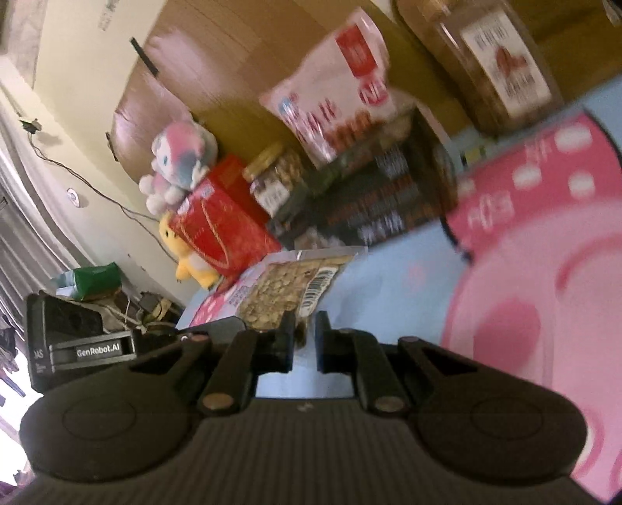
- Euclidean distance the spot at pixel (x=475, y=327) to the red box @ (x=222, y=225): 47.0 cm
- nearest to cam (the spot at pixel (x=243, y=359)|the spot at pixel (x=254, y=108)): the spot at pixel (x=243, y=359)
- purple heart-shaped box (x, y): purple heart-shaped box not found
